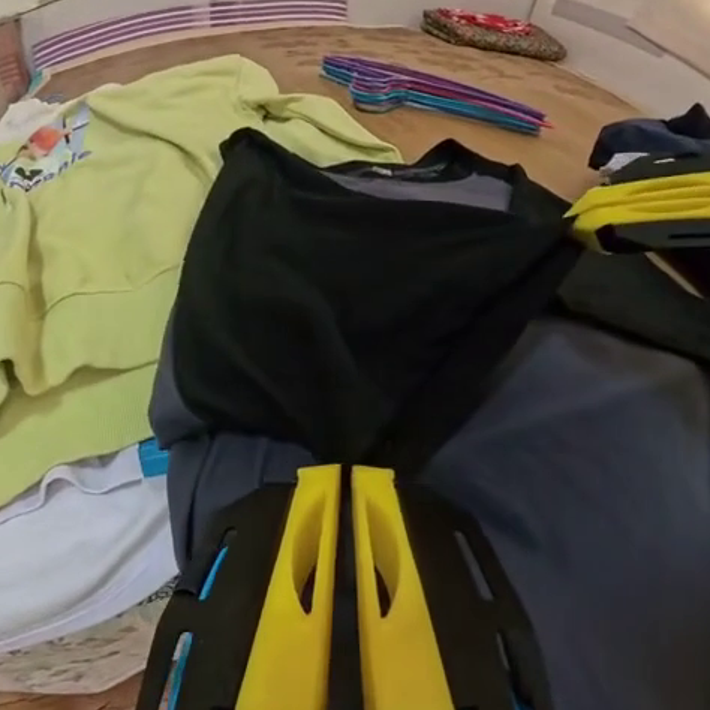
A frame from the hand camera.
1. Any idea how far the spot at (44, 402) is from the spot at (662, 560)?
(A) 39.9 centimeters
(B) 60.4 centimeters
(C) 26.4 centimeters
(A) 39.9 centimeters
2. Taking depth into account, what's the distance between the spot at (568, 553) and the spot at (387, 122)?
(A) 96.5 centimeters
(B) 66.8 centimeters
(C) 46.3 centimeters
(B) 66.8 centimeters
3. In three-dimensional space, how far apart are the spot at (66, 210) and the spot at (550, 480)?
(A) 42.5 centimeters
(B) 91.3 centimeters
(A) 42.5 centimeters
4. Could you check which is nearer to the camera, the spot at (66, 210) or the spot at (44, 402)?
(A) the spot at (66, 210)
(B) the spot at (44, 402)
(B) the spot at (44, 402)
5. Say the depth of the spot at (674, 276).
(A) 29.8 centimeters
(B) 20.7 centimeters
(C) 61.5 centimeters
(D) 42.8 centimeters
(D) 42.8 centimeters
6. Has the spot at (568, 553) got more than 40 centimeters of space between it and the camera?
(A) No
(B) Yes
(A) No
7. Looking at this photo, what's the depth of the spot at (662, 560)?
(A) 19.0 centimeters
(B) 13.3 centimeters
(A) 19.0 centimeters
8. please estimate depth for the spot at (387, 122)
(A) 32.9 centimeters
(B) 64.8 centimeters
(B) 64.8 centimeters
